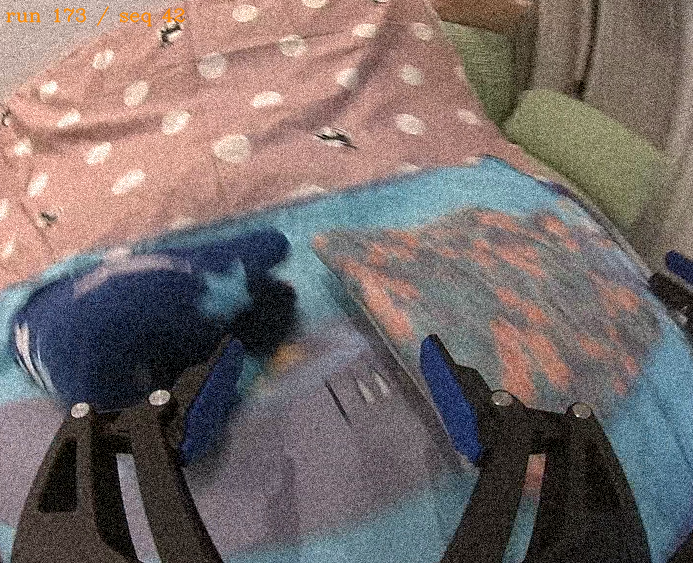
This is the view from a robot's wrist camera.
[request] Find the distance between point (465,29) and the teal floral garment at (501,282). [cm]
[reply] 96.2
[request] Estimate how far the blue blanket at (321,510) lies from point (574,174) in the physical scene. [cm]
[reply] 91.3
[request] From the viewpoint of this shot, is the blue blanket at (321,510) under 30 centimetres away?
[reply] Yes
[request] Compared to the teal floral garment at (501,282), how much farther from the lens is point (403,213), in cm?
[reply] 18.8
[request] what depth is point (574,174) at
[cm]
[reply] 61.8
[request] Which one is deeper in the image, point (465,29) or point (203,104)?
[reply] point (465,29)
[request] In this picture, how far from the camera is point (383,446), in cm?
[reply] 15.6
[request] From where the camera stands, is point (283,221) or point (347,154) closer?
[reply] point (283,221)
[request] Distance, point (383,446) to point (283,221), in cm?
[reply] 32.2
